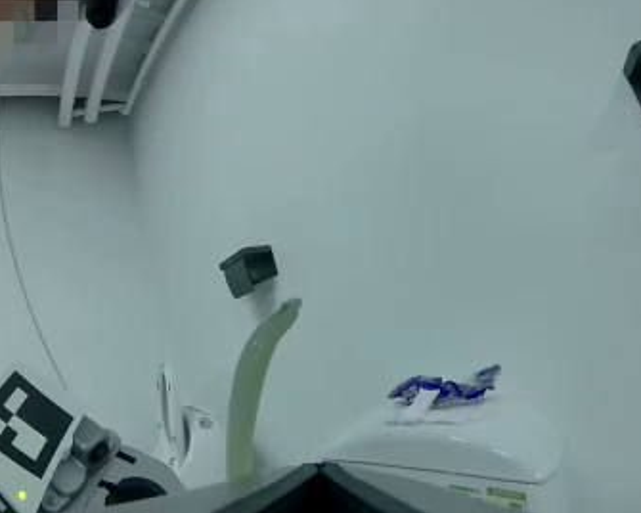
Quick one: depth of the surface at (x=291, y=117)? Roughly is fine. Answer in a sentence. From the viewpoint of this photo, the surface at (x=291, y=117) is 0.9 meters away.
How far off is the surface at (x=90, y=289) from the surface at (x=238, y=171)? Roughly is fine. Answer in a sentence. The real-world distance between the surface at (x=238, y=171) and the surface at (x=90, y=289) is approximately 1.2 meters.
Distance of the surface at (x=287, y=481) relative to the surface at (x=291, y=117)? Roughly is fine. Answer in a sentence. As the crow flies, the surface at (x=291, y=117) to the surface at (x=287, y=481) is 0.9 meters.
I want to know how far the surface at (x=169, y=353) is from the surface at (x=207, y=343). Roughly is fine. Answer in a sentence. The vector from the surface at (x=169, y=353) to the surface at (x=207, y=343) has a length of 0.5 meters.
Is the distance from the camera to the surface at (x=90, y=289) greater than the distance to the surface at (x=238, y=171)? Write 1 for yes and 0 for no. 1
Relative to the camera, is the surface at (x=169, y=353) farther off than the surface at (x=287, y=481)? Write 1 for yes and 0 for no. 1
